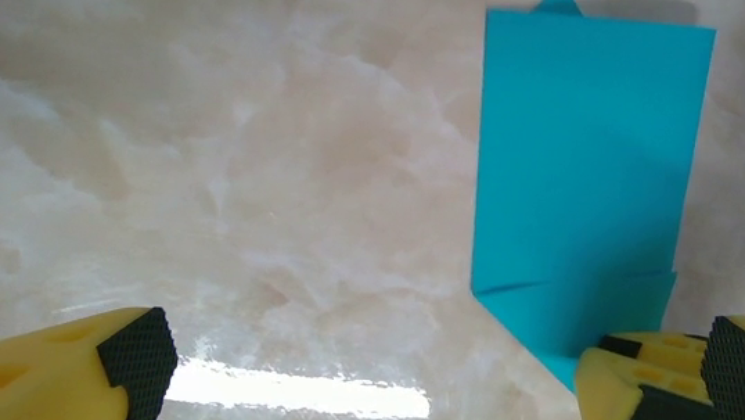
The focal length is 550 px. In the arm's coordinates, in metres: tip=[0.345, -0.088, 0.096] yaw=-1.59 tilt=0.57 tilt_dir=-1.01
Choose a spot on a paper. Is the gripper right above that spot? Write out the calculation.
Paper: pixel (589, 162)
Where the gripper would land: (310, 216)
Gap right in the picture ≈ 0.107 m
Gap up in the picture ≈ 0.008 m
Picture right, in the arm's axes = (cos(yaw), sin(yaw)) = (cos(-1.59), sin(-1.59)) = (-0.019, -1.000)
Picture up, in the arm's axes = (-sin(yaw), cos(yaw)) = (1.000, -0.019)
Move = gap right * picture right + gap up * picture up = 0.107 * (-0.019, -1.000) + 0.008 * (1.000, -0.019) = (0.006, -0.107) m
Goal = tip + move = (0.345, -0.088) + (0.006, -0.107) = (0.351, -0.195) m
Length of the move = sqrt(0.006^2 + (-0.107)^2) = 0.107 m
Lined up (within 0.02 m)? 0.107 >= 0.02, so no
